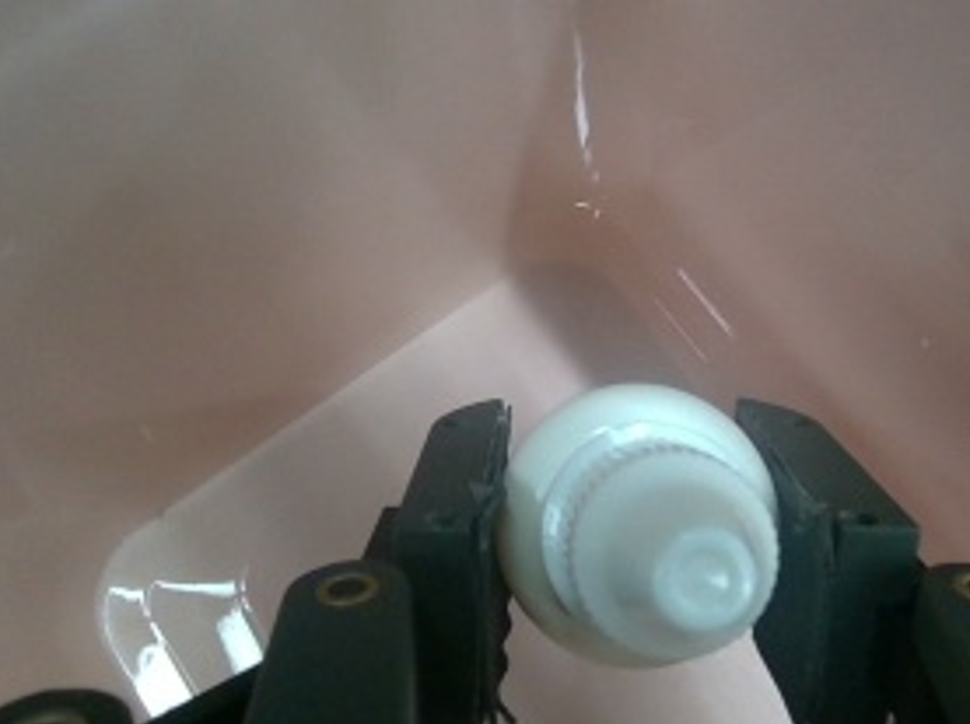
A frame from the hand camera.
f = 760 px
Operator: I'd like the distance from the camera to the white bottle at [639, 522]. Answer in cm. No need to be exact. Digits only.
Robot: 8
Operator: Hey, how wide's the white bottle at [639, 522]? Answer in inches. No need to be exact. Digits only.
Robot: 1
